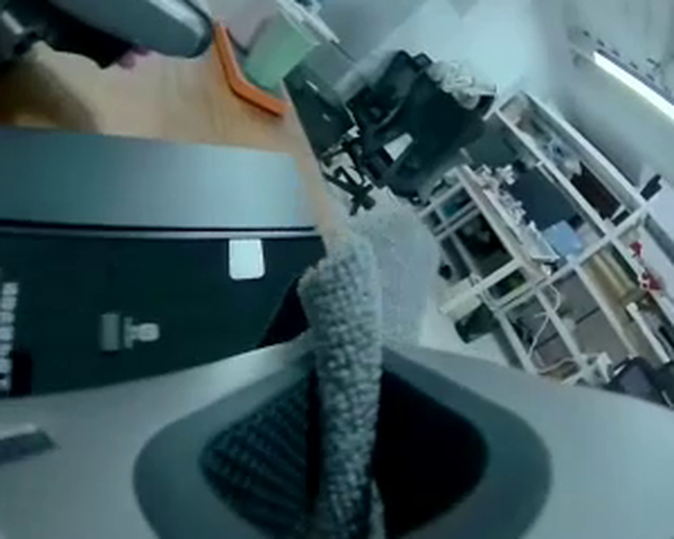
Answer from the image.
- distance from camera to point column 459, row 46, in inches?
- 100.2 inches.
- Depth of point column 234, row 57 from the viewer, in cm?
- 38.8 centimeters.
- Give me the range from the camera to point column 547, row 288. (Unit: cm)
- 305.2 centimeters.
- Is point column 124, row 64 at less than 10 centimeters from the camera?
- No.
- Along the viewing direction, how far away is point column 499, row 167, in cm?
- 302.9 centimeters.
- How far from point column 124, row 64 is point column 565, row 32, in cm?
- 439.8 centimeters.
